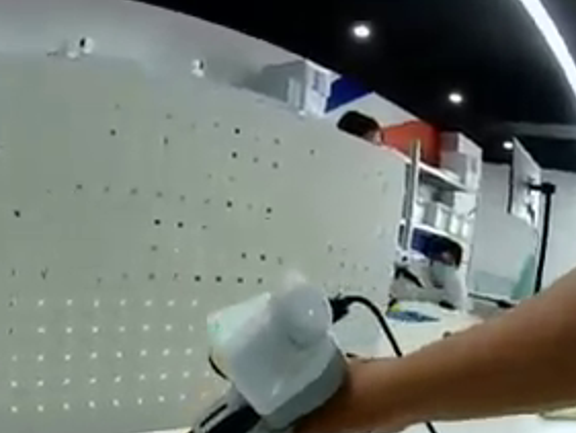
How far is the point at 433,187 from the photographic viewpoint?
474.3 cm

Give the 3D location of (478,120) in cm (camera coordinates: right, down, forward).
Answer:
(231.5, -125.5, 481.4)

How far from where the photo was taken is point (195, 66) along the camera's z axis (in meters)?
2.47

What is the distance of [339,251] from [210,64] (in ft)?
9.70

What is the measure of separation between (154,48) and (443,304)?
8.165 feet

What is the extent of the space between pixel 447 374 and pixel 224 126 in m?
0.31

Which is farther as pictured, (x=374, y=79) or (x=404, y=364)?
(x=374, y=79)

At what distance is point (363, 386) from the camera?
25.6 cm

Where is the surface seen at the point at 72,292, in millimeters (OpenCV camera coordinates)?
(-188, 62, 343)

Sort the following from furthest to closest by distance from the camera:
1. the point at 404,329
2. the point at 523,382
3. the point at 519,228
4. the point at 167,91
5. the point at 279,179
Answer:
1. the point at 519,228
2. the point at 404,329
3. the point at 279,179
4. the point at 167,91
5. the point at 523,382

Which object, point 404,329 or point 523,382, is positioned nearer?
point 523,382

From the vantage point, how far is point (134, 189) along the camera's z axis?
378 mm

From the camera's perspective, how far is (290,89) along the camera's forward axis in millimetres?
2872

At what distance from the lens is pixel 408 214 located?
3.83 metres

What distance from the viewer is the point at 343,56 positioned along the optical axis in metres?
3.84

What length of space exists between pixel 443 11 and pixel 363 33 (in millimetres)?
752

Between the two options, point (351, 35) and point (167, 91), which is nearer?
point (167, 91)

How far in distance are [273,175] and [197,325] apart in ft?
0.59

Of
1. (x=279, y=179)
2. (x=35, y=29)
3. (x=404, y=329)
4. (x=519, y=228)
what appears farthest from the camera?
(x=519, y=228)

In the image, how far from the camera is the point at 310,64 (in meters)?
3.09

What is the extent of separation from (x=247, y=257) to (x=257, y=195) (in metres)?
0.07

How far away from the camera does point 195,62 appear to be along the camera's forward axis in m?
2.47

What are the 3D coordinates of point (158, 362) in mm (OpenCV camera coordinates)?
(-127, 144, 400)
